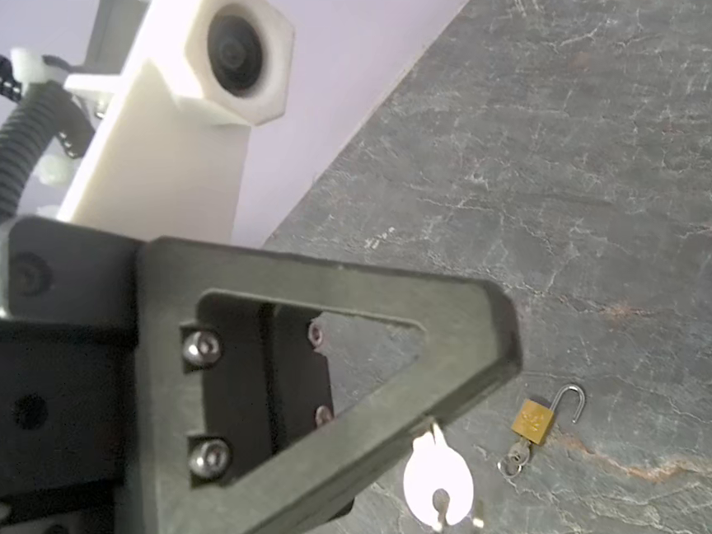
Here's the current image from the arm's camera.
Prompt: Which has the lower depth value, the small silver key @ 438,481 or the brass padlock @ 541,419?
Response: the small silver key

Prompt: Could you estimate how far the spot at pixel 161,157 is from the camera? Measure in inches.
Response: 6.2 in

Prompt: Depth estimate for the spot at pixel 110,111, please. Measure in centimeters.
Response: 15.0 cm

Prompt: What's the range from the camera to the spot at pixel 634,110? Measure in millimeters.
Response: 474 mm

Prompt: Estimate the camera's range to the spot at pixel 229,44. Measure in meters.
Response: 0.160 m

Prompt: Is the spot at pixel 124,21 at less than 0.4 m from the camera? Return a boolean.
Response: true

